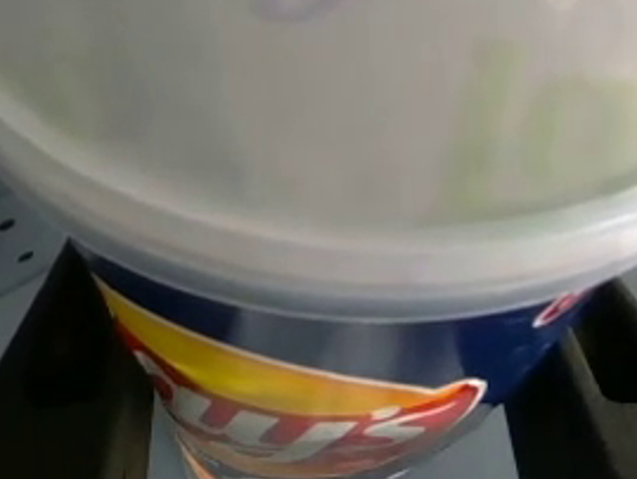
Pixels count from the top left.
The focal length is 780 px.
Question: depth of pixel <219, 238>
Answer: 4.9 cm

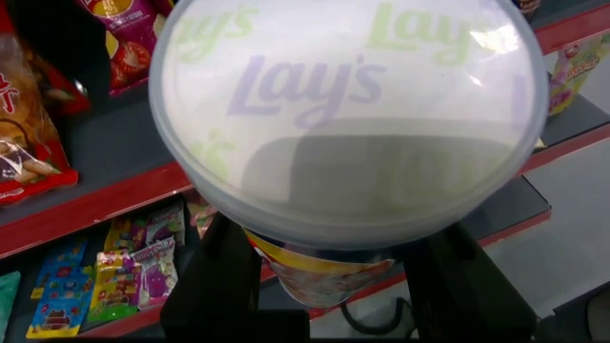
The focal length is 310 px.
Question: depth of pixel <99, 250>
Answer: 80.3 cm

